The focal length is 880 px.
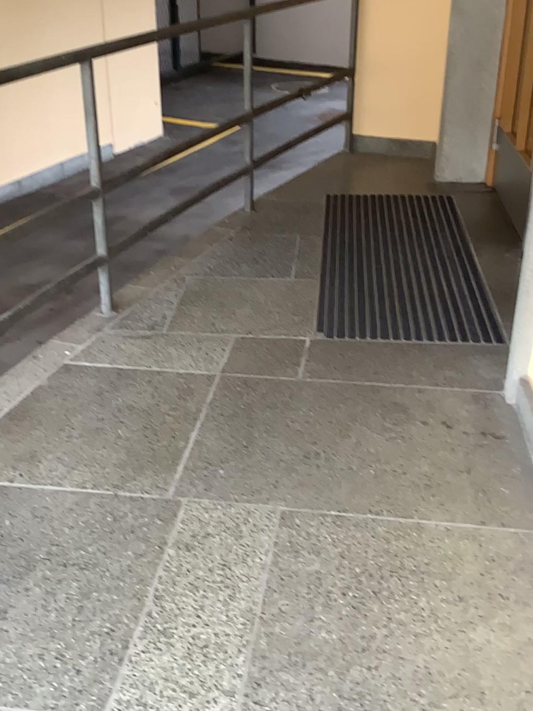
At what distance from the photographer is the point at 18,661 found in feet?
5.73

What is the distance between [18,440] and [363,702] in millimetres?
1274

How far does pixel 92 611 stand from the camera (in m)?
1.88

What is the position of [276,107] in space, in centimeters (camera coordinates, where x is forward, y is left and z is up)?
(458, -5, 129)

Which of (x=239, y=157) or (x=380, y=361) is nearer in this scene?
(x=380, y=361)

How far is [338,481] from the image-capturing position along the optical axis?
2312mm

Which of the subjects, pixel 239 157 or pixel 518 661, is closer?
pixel 518 661

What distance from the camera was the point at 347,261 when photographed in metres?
3.73

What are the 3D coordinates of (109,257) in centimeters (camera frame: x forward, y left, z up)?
(332, 59, 37)

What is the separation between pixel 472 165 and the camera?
4.64 meters

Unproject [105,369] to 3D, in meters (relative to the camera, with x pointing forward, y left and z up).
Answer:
(2.87, 0.52, -0.05)

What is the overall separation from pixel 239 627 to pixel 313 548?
1.02 ft

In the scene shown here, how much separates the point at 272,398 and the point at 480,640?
42.7 inches

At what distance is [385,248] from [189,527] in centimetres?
207

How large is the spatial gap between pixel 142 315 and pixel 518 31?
2.27 meters

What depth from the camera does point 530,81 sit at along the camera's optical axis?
411cm

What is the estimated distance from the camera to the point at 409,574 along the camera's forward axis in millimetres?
1990

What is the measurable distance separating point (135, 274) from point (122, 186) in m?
0.35

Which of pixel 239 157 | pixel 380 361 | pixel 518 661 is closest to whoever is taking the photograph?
pixel 518 661

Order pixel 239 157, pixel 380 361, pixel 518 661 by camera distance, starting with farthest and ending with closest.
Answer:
1. pixel 239 157
2. pixel 380 361
3. pixel 518 661

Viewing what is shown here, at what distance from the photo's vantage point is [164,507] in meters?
2.22

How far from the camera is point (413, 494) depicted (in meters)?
2.26

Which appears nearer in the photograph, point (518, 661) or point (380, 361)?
point (518, 661)
